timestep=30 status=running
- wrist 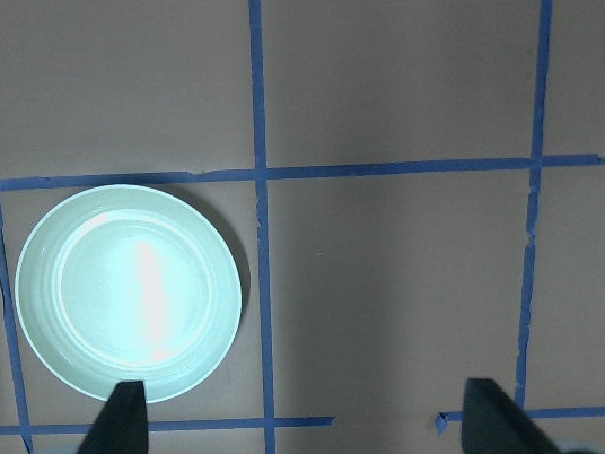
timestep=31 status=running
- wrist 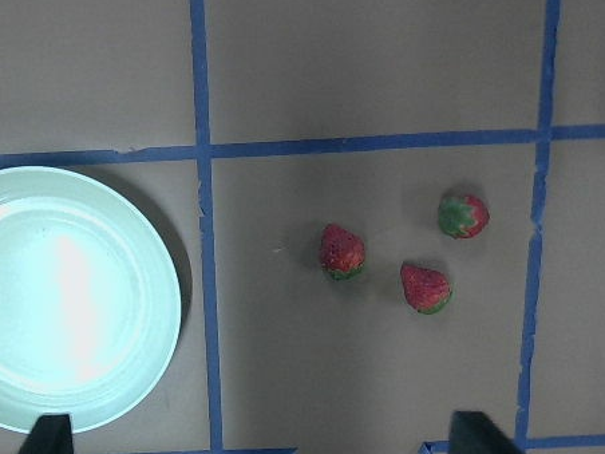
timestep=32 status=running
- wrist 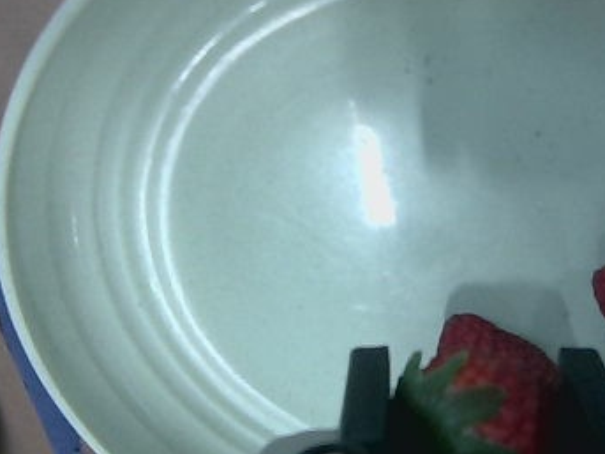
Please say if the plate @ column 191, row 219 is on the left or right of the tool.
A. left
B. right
A.

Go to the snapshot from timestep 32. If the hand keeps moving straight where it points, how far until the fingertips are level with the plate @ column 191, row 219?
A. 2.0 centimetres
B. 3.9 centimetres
B.

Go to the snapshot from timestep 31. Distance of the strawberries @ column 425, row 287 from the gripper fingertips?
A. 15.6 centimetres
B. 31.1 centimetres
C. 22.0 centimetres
B.

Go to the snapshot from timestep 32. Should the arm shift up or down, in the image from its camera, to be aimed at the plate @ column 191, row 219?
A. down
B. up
B.

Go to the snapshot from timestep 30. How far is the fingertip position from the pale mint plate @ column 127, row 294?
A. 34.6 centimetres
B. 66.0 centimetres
A.

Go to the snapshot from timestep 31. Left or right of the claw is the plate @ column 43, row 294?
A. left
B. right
A.

